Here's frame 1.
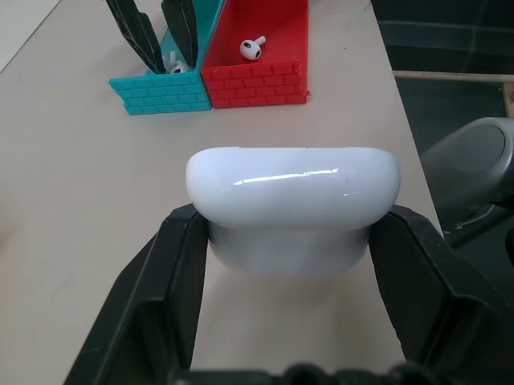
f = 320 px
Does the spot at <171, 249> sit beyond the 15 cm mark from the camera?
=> No
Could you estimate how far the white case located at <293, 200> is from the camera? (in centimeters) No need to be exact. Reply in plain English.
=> 7 cm, roughly.
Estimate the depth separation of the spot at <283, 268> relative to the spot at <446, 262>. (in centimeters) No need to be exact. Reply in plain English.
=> Roughly 3 cm.
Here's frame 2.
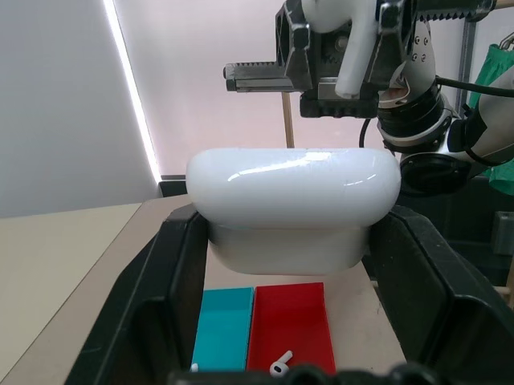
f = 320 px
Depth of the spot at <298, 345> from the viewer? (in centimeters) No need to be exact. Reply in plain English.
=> Looks like 31 cm.
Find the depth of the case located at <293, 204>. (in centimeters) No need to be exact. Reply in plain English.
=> Around 8 cm.
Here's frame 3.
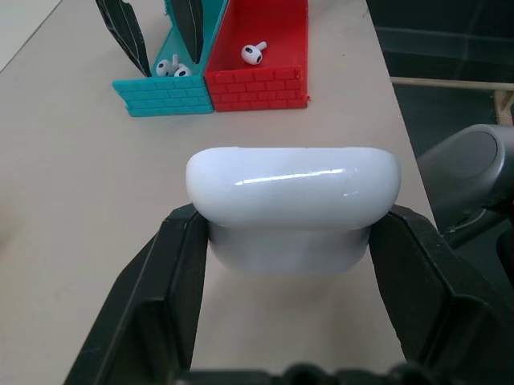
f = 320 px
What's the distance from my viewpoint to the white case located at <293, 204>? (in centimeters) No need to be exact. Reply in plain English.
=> The depth is 7 cm.
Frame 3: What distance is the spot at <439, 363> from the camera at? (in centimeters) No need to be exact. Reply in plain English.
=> The camera is 7 cm from the spot at <439, 363>.
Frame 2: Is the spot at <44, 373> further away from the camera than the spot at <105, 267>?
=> No
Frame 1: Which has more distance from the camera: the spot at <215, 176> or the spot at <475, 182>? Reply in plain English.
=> the spot at <475, 182>
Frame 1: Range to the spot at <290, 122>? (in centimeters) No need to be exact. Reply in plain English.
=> The spot at <290, 122> sits about 22 cm away.
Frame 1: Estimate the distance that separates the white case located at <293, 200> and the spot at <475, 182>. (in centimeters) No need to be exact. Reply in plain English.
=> Best guess: 34 cm.
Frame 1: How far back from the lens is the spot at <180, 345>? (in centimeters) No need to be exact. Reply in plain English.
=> The camera is 7 cm from the spot at <180, 345>.
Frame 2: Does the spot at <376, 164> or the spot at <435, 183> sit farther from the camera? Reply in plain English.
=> The spot at <435, 183> is further.
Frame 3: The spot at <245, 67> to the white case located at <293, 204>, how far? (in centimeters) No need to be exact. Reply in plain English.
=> It's about 22 cm.
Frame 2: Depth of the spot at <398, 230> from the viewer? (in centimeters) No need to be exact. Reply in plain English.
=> Roughly 8 cm from the viewpoint.
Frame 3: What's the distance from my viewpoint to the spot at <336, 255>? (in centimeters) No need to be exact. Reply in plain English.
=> 9 cm.
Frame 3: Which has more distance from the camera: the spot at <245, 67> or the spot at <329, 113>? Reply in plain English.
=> The spot at <245, 67>, it's more distant.
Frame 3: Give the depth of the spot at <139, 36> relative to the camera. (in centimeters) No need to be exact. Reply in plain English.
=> Close to 22 cm.
